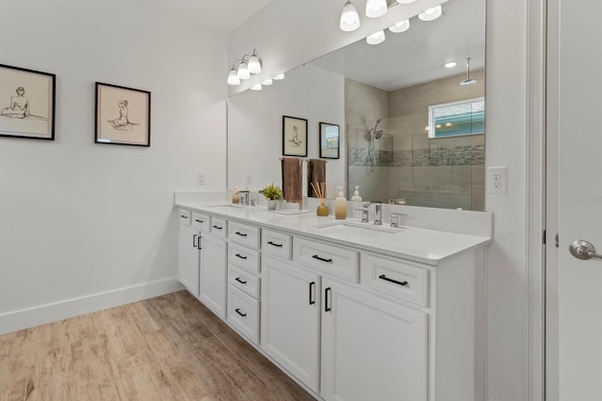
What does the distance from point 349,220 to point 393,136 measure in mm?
577

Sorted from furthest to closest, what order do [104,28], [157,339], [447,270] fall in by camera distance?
[104,28]
[157,339]
[447,270]

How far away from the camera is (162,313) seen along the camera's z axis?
2.63m

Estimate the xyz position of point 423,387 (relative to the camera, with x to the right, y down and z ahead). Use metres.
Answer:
(0.43, 0.65, 1.11)

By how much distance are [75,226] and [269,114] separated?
1839 mm

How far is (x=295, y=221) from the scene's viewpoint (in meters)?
1.92

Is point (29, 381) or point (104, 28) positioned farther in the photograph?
point (104, 28)

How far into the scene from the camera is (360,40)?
2.01m

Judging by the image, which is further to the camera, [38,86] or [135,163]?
[135,163]

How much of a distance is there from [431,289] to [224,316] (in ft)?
5.27

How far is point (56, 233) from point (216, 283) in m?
1.34

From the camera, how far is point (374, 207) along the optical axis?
6.28 ft

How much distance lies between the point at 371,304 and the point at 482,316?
0.57 meters

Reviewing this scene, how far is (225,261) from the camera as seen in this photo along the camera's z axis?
224 cm

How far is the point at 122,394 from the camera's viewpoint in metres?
1.65

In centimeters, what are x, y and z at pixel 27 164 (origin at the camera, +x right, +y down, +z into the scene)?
(-200, -27, 234)

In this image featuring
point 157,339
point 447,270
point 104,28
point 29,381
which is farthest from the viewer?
point 104,28

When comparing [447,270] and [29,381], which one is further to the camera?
[29,381]

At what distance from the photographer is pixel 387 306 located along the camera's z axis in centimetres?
121

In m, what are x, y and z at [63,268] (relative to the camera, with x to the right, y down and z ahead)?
(-1.88, 0.54, 2.54)

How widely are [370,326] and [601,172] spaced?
0.97 metres

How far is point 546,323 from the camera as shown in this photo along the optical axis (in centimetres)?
131

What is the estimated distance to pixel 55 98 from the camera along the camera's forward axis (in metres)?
2.44
